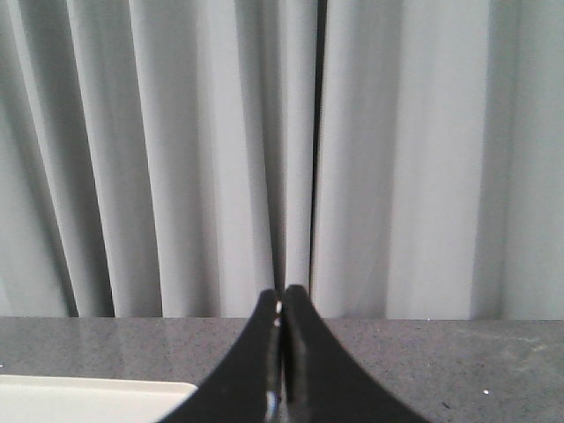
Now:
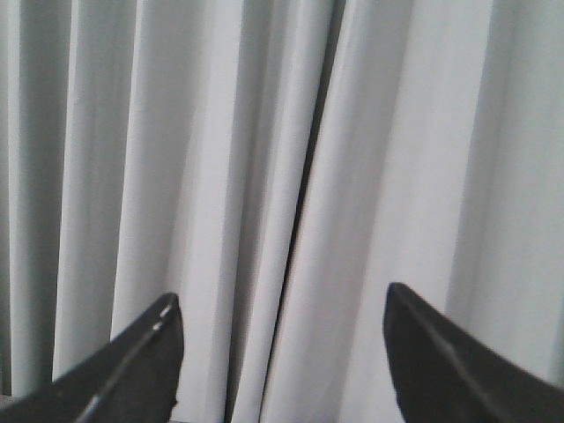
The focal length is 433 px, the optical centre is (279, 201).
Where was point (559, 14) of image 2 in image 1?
out of view
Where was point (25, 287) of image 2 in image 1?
[69, 217]
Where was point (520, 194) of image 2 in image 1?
[551, 40]
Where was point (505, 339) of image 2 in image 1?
[549, 198]
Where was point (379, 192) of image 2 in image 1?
[399, 66]
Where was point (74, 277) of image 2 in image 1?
[113, 201]
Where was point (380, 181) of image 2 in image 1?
[399, 55]
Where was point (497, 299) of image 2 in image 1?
[537, 158]
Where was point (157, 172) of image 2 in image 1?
[170, 83]
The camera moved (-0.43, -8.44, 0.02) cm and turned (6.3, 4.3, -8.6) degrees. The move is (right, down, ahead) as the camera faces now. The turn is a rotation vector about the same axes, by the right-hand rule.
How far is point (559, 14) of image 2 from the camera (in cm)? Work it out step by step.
Same point in image 1: out of view, so can't triangulate
Depth by eye ~ 58.6 cm
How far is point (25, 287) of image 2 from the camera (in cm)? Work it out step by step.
Same point in image 1: (69, 217)
Lens distortion: small
With the camera's turn undone = (69, 217) rotated by (-6.3, -4.3, 8.6) degrees = (22, 231)
Shift in y = 231 - 287 = -56 px
Pixels from centre = 231 - 201 = 30 px
Depth = (focal length * move down - pixels from centre * move ahead) / shift = (433 * (-8.44) - 30 * 0.02) / (-56) = (-3654.52 - 0.6) / (-56) = -3655.12 / (-56) = 65.3 cm
